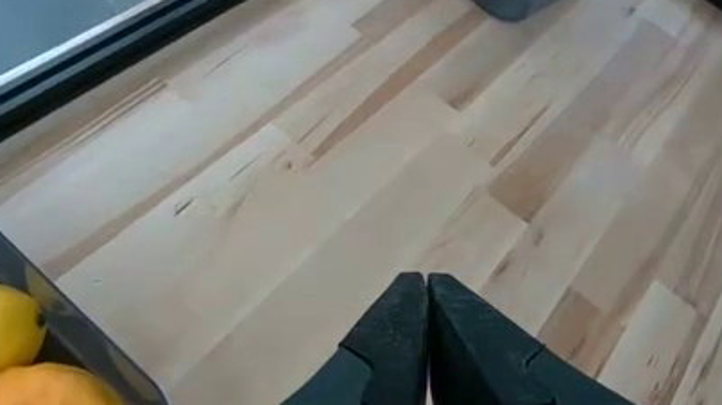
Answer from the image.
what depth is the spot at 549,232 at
0.396 metres.

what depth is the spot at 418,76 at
0.449 metres.

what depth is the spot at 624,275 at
0.389 metres.

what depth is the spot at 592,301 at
0.373 metres.

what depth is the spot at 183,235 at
0.347 metres.

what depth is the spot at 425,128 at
0.423 metres.

